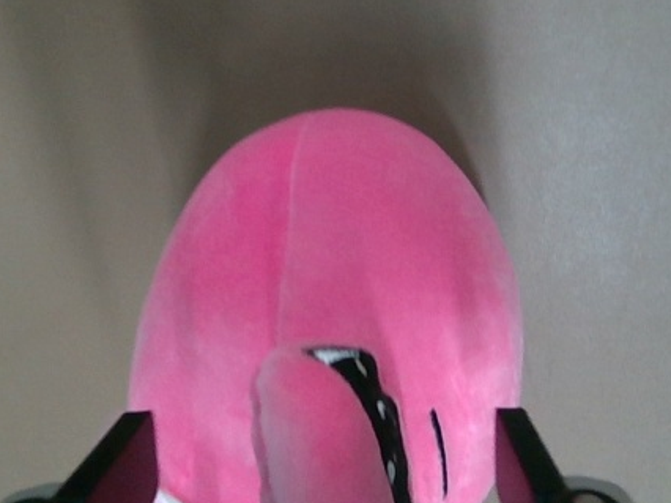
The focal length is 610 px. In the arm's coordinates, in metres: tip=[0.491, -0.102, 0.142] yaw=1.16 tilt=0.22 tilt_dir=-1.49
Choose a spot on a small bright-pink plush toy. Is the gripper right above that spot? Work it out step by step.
Small bright-pink plush toy: pixel (328, 349)
Spot straight below the gripper: (325, 423)
Offset right in the image ≈ 0.004 m
Offset up in the image ≈ 0.027 m
Image right, in the arm's axes = (cos(yaw), sin(yaw)) = (cos(1.16), sin(1.16)) = (0.399, 0.917)
Image up, in the arm's axes = (-sin(yaw), cos(yaw)) = (-0.917, 0.399)
Move = offset right · image right + offset up · image up = 0.004 · (0.399, 0.917) + 0.027 · (-0.917, 0.399) = (-0.023, 0.014) m
Goal = tip + move = (0.491, -0.102) + (-0.023, 0.014) = (0.468, -0.088) m
Length of the move = √((-0.023)² + 0.014²) = 0.027 m
Lined up (within 0.02 m)? 0.027 ≥ 0.02, so no
